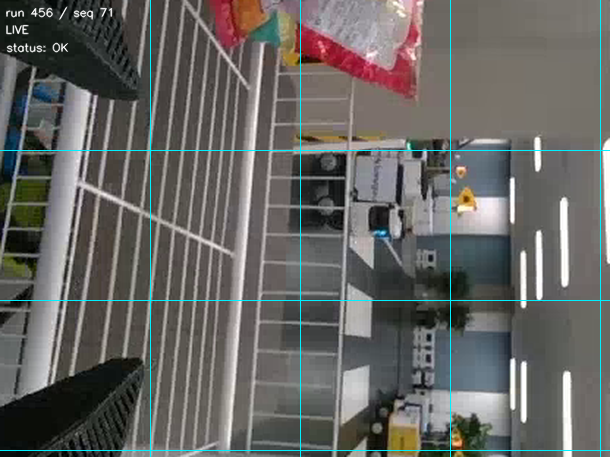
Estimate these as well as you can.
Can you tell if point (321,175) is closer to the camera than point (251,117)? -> Nope
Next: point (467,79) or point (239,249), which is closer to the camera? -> It's point (239,249).
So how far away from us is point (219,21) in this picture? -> Maybe 0.46 metres.
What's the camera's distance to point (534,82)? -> 1.78 metres.
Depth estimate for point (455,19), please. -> 1.61 metres, roughly.
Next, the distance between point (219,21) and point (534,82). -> Just about 1.58 metres.
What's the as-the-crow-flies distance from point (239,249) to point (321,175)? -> I get 4.36 metres.
